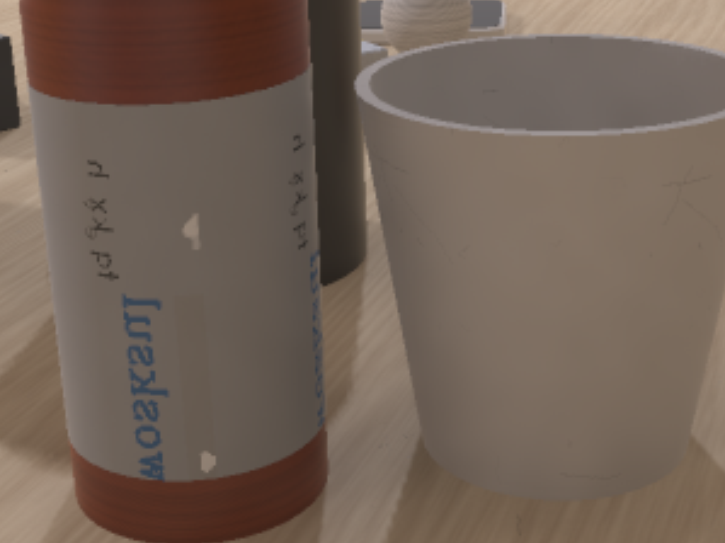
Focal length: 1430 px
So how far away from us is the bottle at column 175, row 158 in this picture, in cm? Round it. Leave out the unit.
26
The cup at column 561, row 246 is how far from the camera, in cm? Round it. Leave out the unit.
27
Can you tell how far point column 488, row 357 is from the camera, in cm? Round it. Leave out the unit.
29
